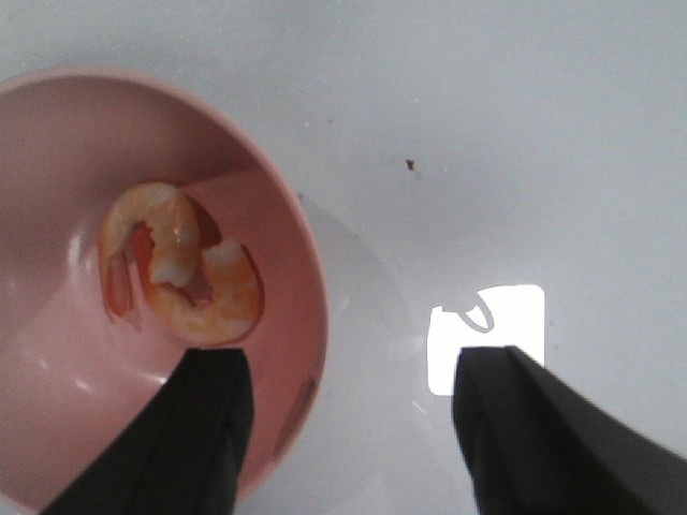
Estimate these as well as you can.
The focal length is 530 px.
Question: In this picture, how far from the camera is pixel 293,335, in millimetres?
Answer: approximately 179 millimetres

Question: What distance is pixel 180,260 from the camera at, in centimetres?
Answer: approximately 19.3 centimetres

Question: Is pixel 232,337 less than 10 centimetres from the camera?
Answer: no

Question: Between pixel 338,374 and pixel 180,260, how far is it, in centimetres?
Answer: approximately 7.7 centimetres

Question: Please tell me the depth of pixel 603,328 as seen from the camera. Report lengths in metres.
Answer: approximately 0.201 metres

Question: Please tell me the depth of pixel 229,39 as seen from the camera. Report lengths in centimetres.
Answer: approximately 20.1 centimetres

